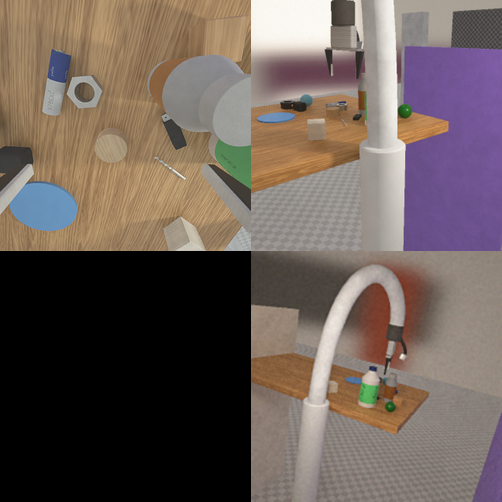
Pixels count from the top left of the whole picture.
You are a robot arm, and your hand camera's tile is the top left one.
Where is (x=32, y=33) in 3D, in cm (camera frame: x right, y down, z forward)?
(-9.3, -9.2, 15.0)

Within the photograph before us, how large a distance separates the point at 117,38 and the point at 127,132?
105 millimetres

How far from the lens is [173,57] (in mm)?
160

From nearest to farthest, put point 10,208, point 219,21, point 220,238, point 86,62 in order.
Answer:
point 219,21 → point 86,62 → point 10,208 → point 220,238

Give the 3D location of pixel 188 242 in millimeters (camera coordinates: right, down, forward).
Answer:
(89, 165, 213)

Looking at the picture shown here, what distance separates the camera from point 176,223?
245 mm

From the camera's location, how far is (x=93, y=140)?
0.640 ft

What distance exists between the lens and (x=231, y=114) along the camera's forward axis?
0.200 ft

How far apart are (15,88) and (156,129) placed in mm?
171

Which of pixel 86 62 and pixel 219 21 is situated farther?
pixel 86 62

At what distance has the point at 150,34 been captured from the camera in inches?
5.99

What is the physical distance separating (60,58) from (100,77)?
4.2cm

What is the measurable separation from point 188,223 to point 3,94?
32.1 centimetres

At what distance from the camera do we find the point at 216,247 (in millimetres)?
280

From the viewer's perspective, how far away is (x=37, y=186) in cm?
21.6

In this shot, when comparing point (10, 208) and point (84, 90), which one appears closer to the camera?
point (84, 90)

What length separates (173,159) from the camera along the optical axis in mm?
208

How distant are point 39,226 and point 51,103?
0.707 feet

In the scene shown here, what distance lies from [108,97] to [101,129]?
0.137 ft

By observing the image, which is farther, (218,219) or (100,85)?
(218,219)

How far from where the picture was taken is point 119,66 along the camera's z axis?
16.2cm

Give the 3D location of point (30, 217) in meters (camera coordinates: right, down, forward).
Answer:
(-0.150, 0.146, 0.238)

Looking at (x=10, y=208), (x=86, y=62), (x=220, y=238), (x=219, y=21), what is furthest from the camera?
(x=220, y=238)
